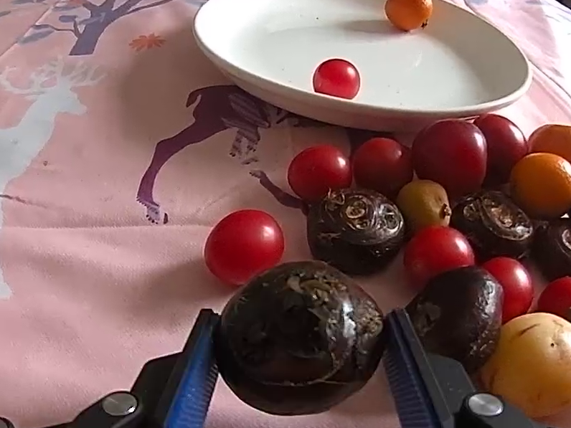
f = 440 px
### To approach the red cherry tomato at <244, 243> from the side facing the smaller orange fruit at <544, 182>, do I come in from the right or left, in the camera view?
right

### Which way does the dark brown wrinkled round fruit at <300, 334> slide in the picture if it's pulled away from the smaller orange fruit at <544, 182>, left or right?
left

